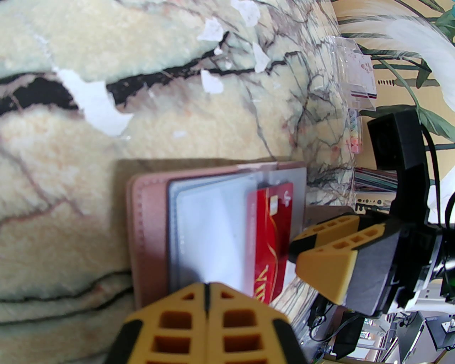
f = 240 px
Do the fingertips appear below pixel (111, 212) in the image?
yes
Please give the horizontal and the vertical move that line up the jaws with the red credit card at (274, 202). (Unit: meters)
right by 0.046 m, then up by 0.009 m
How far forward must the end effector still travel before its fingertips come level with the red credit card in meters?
approximately 0.047 m
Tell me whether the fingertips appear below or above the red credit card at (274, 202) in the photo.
below
